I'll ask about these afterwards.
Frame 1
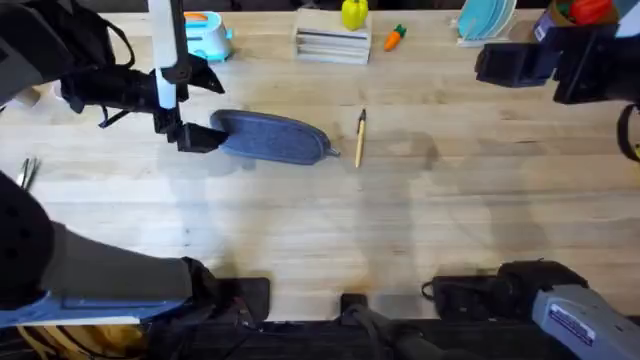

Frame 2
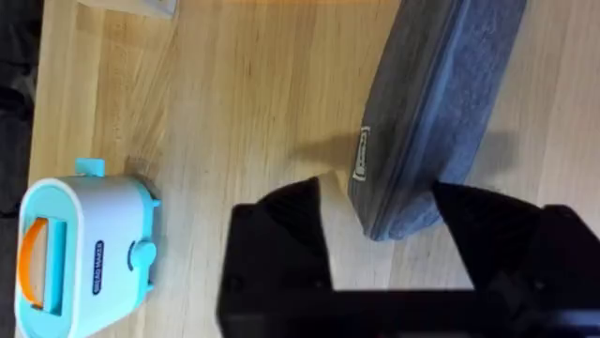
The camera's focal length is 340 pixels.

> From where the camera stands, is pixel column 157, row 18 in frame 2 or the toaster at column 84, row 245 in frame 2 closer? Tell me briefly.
The nearer one is the toaster at column 84, row 245 in frame 2.
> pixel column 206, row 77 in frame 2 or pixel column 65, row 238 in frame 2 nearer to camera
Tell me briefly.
Pixel column 65, row 238 in frame 2 is the nearer one.
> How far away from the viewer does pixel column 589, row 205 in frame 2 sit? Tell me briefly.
Depth: 23.9 centimeters.
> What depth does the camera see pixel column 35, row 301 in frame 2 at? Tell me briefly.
About 26.7 centimeters from the camera.
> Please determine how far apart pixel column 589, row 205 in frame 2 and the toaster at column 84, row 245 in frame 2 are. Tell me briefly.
The distance is about 36.6 centimeters.
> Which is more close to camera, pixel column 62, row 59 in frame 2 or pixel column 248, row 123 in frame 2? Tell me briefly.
Pixel column 248, row 123 in frame 2 is closer to the camera.
